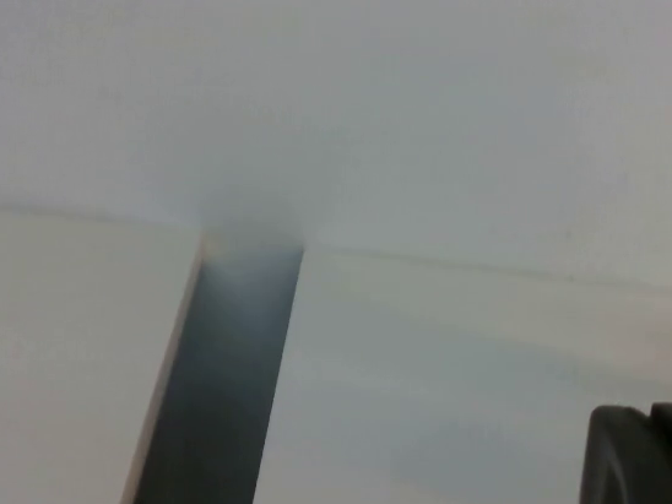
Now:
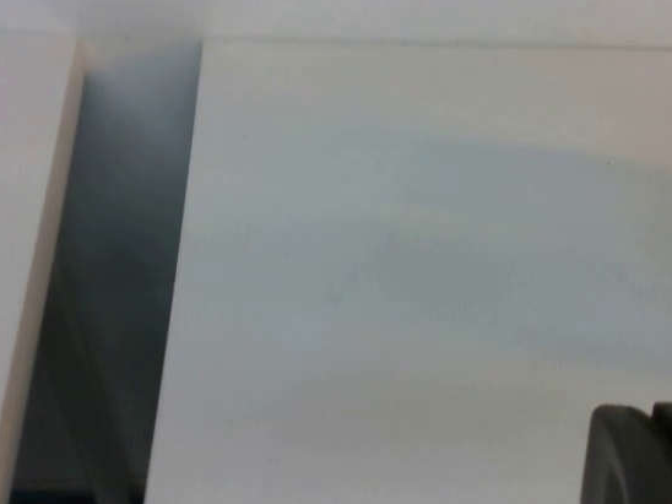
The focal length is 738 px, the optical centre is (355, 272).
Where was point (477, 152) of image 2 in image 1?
[538, 363]
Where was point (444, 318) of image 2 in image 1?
out of view
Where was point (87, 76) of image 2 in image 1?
[204, 266]
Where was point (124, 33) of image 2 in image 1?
[242, 234]
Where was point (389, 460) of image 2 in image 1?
out of view
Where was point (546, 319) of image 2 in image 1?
out of view
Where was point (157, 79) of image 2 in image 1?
[262, 272]
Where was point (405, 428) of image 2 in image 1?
out of view
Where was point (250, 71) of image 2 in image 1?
[342, 274]
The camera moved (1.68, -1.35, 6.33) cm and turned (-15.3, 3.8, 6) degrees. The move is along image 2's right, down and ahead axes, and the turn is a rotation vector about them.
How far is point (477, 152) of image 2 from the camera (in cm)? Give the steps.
In image 1: (538, 363)
Lens distortion: small
With the camera's turn undone = (538, 363) rotated by (15.3, -3.8, -6) degrees = (486, 148)
Shift in x = 486 - 477 = 9 px, too small to triangulate
Depth ≈ 52.6 cm
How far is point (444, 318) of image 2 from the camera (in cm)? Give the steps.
In image 1: out of view, so can't triangulate
Depth ≈ 42.7 cm
